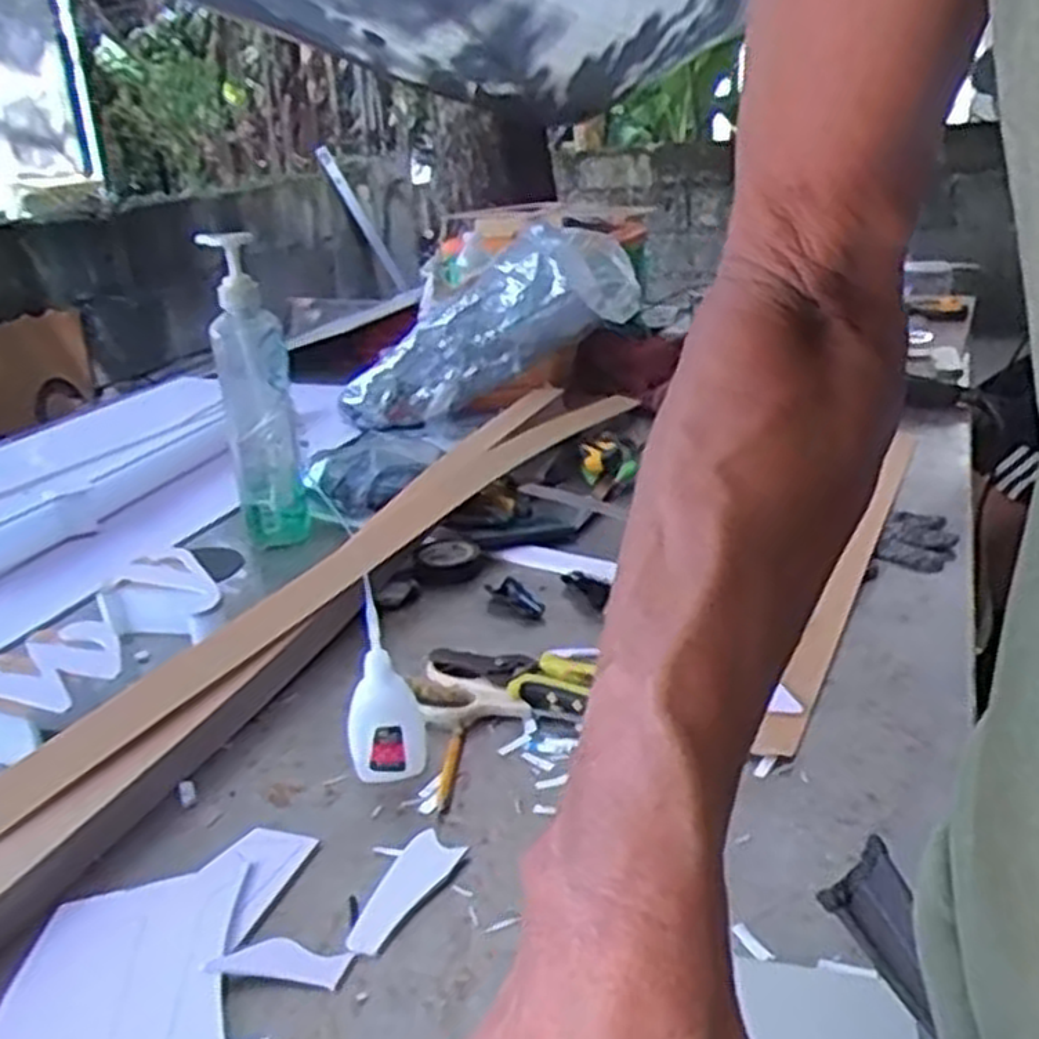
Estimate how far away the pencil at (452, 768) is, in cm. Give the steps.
Opposite edges: (459, 729), (438, 815)
Actual size across the line of sight ≈ 5.3 cm
Size in the image = √((459 − 438)² + (815 − 729)²) = 89 px
Focal length ≈ 980 px
Depth = focal length × actual size / size in the image = 980 × 5.3 / 89 = 58.4 cm
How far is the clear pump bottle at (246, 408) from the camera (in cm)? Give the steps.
Opposite edges: (228, 233), (284, 546)
Actual size across the line of sight ≈ 29.1 cm
Size in the image = √((284 − 228)² + (546 − 233)²) = 318 px
Depth = focal length × actual size / size in the image = 980 × 29.1 / 318 = 89.7 cm
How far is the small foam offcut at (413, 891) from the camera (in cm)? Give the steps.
Opposite edges: (460, 846), (356, 955)
Actual size across the line of sight ≈ 7.6 cm
Size in the image = √((460 − 356)² + (955 − 846)²) = 151 px
Depth = focal length × actual size / size in the image = 980 × 7.6 / 151 = 49.3 cm
